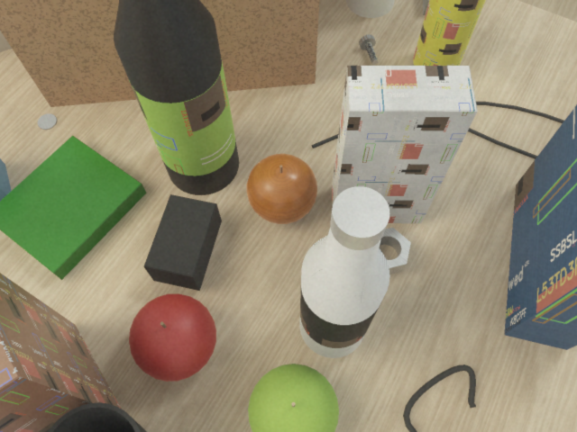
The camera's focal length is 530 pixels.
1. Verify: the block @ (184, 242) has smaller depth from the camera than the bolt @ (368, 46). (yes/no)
Yes
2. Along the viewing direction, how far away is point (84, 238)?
19.8 inches
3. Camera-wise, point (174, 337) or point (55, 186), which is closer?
Point (174, 337)
